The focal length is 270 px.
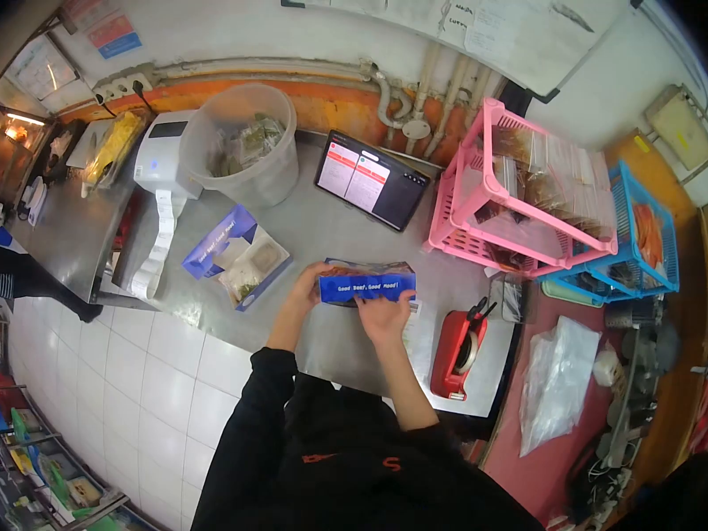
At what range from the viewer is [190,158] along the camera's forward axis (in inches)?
20.50

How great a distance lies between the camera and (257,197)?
622 mm

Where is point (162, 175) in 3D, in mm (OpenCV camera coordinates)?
(-493, -241, 549)

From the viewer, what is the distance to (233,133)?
600mm

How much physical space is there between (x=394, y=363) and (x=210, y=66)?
0.768m

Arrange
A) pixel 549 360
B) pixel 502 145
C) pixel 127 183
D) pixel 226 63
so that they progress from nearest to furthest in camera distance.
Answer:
pixel 502 145 < pixel 226 63 < pixel 549 360 < pixel 127 183

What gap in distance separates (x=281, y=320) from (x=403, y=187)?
375mm

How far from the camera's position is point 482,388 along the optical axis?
567 millimetres

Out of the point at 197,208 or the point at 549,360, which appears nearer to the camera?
the point at 549,360

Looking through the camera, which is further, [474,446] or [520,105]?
[474,446]

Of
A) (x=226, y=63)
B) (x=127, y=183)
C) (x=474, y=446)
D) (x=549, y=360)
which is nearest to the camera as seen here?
(x=226, y=63)

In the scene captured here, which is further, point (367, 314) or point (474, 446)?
point (474, 446)

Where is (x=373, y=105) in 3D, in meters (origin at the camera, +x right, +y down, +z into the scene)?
(0.049, -0.369, 0.552)

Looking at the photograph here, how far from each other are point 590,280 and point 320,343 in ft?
2.538

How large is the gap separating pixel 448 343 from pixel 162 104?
1081mm

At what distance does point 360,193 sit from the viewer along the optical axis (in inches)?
24.98

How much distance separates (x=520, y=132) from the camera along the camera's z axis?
0.367m

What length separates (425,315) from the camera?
2.024 ft

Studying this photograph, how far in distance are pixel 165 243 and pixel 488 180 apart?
770 mm

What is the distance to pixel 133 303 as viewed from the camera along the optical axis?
28.64 inches

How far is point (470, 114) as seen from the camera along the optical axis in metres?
0.457

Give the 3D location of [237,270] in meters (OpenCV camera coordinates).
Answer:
(-0.270, 0.009, 0.591)

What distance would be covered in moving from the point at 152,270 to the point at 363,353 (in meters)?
0.590
